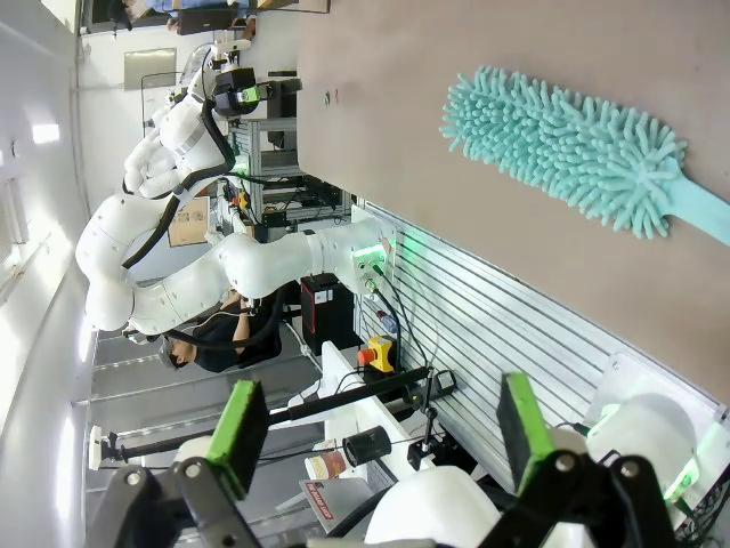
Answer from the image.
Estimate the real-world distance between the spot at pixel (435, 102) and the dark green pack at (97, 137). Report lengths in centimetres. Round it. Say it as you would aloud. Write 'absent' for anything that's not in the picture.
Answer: absent
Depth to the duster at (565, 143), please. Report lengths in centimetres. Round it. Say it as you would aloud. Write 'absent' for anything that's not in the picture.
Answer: Thirty-five centimetres.
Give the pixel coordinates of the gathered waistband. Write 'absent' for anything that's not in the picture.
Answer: absent
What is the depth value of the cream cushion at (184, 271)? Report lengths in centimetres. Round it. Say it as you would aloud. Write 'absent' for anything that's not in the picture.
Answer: absent
